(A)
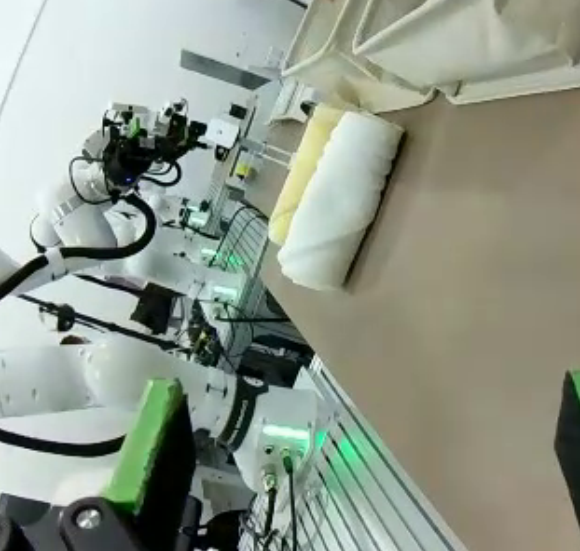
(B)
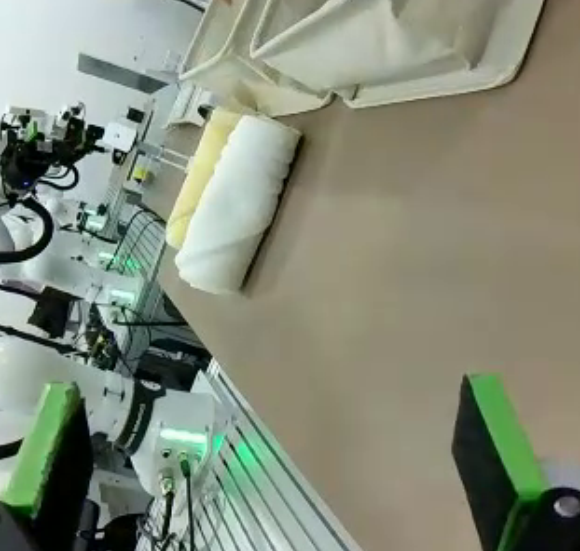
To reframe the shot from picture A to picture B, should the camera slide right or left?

right

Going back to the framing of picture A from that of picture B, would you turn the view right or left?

left

